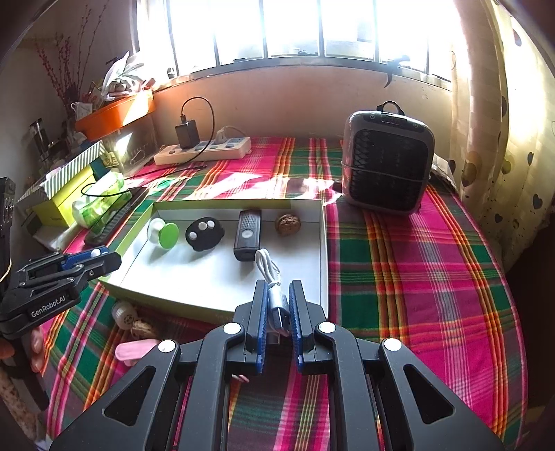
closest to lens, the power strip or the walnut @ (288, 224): walnut
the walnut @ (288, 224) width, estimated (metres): 0.029
